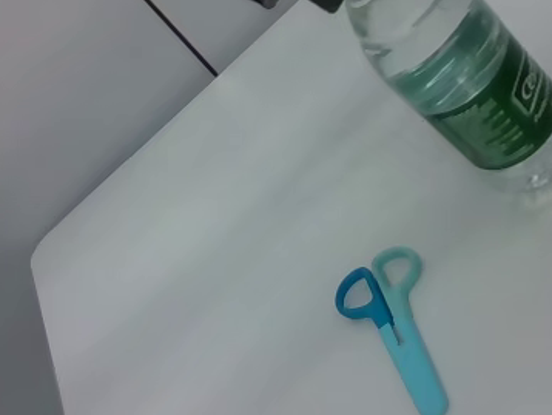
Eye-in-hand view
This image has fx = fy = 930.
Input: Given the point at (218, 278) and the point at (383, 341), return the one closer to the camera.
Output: the point at (383, 341)
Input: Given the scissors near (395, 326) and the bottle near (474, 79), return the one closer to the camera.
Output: the bottle
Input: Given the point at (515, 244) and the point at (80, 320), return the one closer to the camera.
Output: the point at (515, 244)
